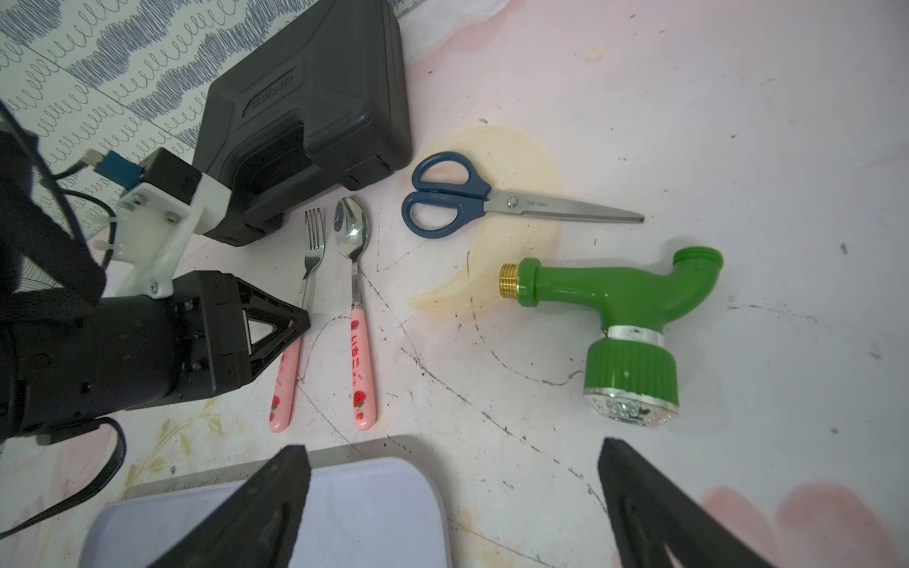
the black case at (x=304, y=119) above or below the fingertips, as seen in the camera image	Above
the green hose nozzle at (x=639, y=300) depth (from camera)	6.1 inches
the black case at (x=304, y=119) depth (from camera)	10.2 inches
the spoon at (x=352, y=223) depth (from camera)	10.7 inches
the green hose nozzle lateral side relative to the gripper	Right
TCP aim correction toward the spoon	3.4 inches left / 0.3 inches up
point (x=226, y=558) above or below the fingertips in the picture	Below
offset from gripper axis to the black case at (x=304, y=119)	4.8 inches left / 3.2 inches up
